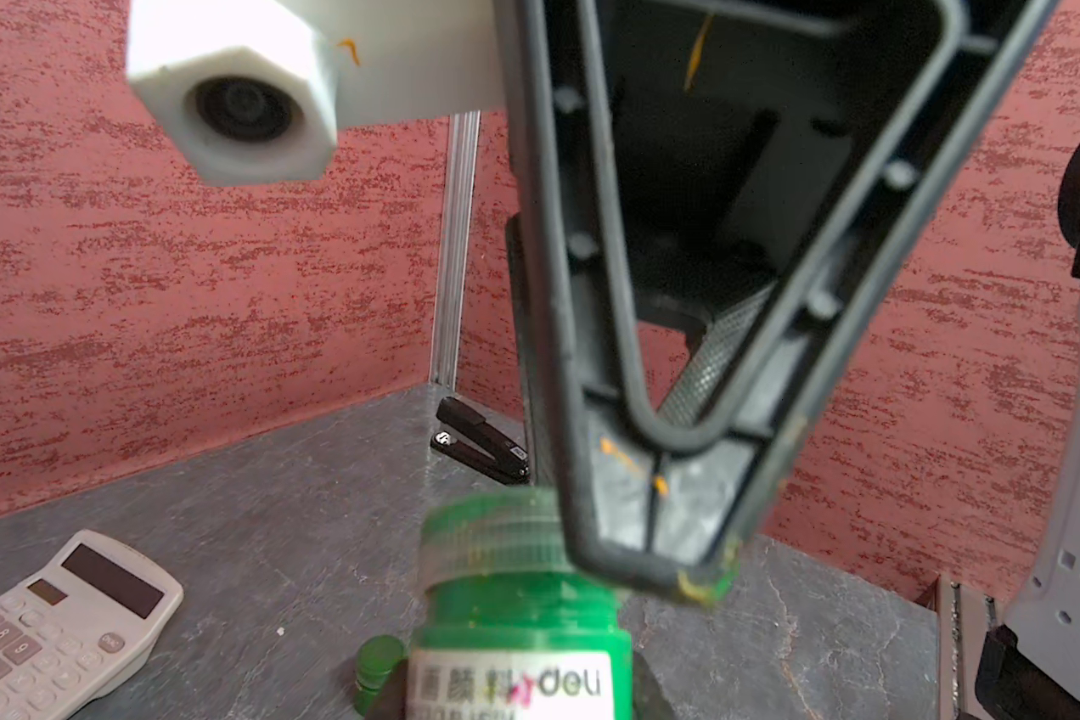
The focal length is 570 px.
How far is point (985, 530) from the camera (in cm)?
59.8
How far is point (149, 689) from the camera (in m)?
0.382
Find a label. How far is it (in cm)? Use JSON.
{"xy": [509, 718], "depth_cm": 6.7}
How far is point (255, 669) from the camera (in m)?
0.407
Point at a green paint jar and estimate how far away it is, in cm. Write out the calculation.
Position in the image: (520, 648)
Edge pixels: (409, 667), (631, 667)
Apparent span = 631 - 409 = 222 px
True span: about 2.9 cm
Distance = focal length * true span / apparent span = 570 * 2.9 / 222 = 7.4 cm
